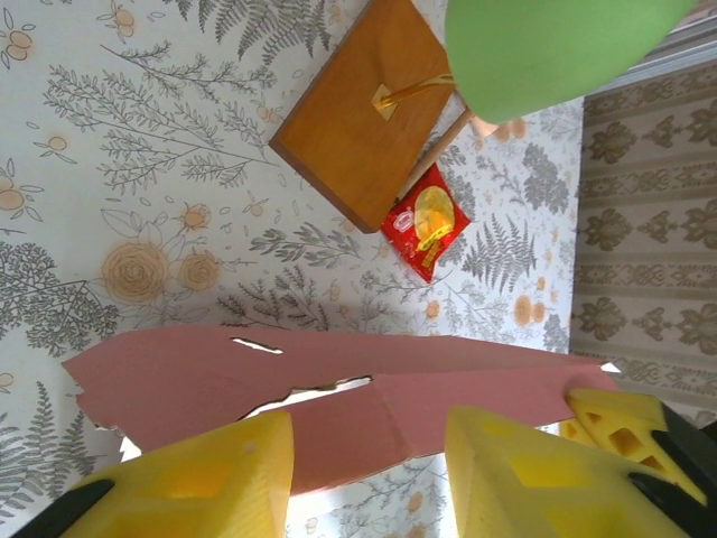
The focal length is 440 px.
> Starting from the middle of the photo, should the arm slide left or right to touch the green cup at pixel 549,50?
right
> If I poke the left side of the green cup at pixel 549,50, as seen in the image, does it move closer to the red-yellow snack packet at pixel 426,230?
no
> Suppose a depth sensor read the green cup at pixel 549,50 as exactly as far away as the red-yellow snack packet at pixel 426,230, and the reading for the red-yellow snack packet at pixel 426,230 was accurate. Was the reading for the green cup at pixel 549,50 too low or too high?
too high
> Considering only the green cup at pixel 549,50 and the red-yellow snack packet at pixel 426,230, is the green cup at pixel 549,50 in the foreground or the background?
the foreground
